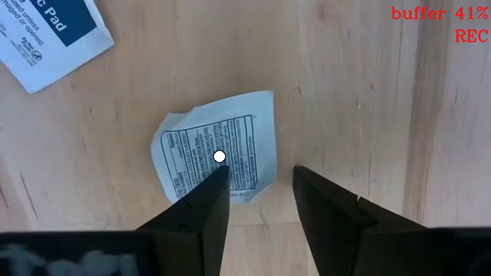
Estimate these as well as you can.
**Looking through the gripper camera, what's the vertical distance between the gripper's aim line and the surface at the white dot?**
1.3 cm up

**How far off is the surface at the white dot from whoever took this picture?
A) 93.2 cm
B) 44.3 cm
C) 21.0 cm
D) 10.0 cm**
D

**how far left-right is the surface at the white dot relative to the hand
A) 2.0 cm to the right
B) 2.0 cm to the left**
B

